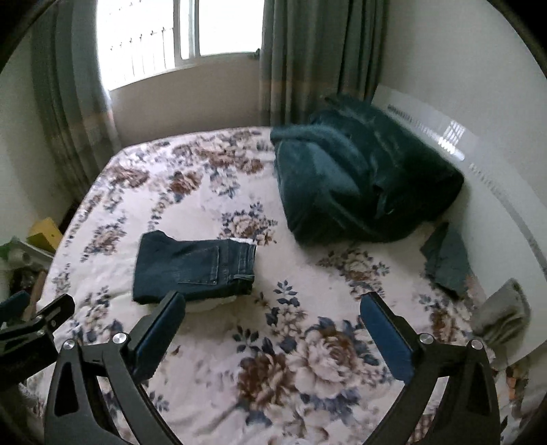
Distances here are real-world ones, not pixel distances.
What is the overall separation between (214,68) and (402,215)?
1.435 m

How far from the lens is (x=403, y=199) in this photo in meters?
0.509

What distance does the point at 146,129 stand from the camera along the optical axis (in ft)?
4.209

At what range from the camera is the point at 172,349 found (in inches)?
13.97

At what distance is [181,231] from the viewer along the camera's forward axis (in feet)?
1.902

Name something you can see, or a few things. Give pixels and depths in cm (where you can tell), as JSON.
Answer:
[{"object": "grey cloth", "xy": [505, 312]}, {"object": "small dark cloth", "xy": [445, 259], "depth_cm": 56.7}]

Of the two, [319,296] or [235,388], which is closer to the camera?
[235,388]

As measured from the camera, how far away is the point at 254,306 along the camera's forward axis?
1.486 feet

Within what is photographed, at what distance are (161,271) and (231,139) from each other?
2.706 ft

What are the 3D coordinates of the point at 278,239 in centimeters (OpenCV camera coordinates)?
(1.1, 2.2, 59.0)

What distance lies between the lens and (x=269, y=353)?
1.256ft

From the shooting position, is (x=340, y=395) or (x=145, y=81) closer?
(x=340, y=395)

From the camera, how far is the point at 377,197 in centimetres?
54.6

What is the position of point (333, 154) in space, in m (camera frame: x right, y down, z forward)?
(0.191, -0.247, 0.627)

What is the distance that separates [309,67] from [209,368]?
153.9 centimetres

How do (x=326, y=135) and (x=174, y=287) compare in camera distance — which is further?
(x=326, y=135)

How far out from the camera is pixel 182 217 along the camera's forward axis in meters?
0.619

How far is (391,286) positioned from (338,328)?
0.207 m
